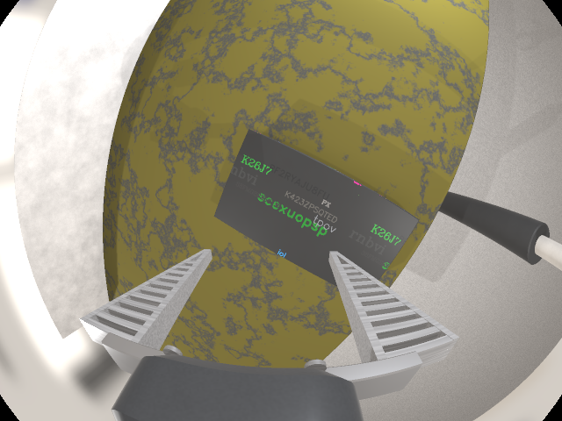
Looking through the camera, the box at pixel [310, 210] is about 26.2cm away.
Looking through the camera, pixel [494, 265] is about 87.3cm away.
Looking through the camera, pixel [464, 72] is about 19.3cm away.
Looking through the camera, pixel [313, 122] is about 28.4cm away.
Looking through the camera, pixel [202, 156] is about 34.3cm away.
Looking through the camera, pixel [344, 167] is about 28.7cm away.
